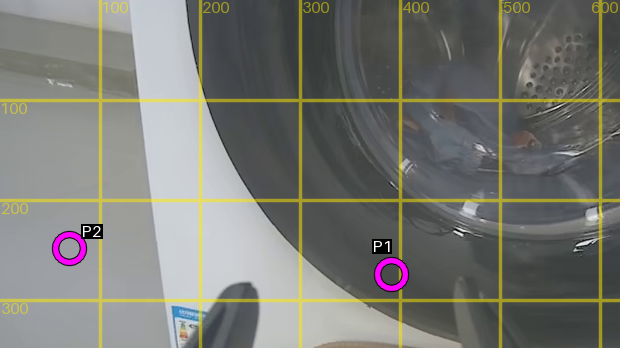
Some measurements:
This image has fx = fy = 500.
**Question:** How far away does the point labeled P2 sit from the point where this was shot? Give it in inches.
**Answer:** The point labeled P2 sits about 32.4 inches away.

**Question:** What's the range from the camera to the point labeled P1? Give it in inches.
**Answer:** 16.6 inches from the camera.

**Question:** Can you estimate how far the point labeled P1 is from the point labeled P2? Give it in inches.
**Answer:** Somewhere around 23.7 inches.

